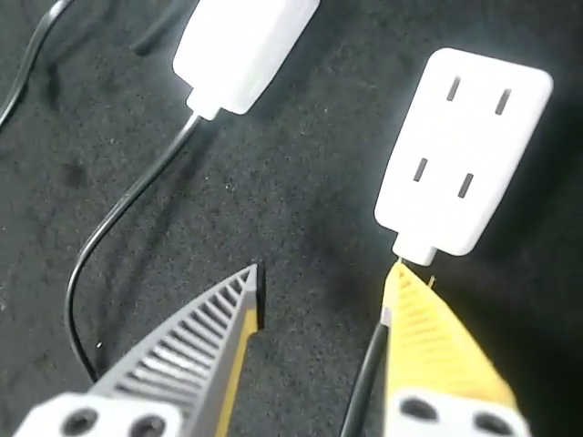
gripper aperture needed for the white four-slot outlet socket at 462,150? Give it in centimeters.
About 3.0 centimeters across.
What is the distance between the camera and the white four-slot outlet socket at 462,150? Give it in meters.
The depth is 0.106 meters.
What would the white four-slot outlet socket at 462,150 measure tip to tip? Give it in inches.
About 2.2 inches.
